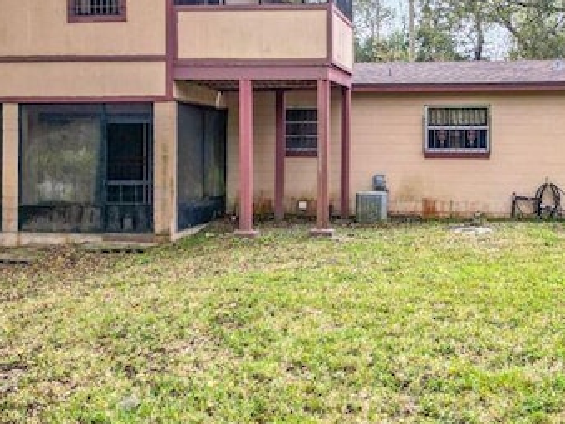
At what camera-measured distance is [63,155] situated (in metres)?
10.3

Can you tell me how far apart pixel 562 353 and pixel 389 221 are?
733 cm

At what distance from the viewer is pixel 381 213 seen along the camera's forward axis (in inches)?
457

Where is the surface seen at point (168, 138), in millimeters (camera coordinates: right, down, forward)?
(-1752, -1161, 9904)

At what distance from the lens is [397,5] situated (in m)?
29.1

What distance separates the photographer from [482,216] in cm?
1180

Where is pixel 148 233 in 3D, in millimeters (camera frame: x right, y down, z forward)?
(-2039, 303, 10048)

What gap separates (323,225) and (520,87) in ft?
15.5

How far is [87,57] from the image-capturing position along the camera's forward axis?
9.96m

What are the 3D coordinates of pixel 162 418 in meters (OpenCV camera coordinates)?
(-0.69, 1.20, 3.96)

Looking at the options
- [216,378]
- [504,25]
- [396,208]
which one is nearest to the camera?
[216,378]

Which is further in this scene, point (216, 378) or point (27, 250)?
point (27, 250)

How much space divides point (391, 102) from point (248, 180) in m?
3.79

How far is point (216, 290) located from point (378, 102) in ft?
21.8

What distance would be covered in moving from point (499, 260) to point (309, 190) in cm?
559

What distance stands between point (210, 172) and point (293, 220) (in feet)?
5.98

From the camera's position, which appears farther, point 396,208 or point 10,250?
point 396,208

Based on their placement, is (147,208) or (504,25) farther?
(504,25)

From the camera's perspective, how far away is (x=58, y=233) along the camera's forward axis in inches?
407

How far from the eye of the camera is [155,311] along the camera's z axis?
6107mm

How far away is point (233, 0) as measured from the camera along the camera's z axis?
11430 mm

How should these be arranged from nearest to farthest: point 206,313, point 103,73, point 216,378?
point 216,378
point 206,313
point 103,73

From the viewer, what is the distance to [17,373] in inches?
192
